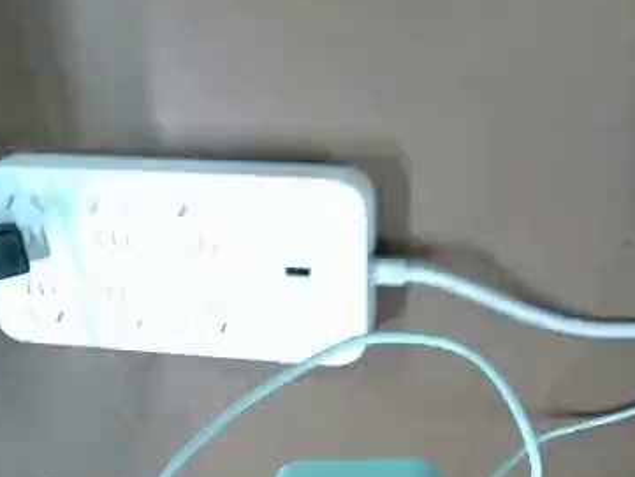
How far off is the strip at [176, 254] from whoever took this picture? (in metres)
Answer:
0.312 metres.
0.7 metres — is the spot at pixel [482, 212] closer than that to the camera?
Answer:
Yes.
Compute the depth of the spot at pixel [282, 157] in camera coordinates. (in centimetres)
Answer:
31.8 centimetres.
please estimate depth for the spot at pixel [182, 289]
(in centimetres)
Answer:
31.7 centimetres.
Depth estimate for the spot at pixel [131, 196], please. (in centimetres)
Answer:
30.9 centimetres.
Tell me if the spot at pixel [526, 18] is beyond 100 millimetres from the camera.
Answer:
Yes.
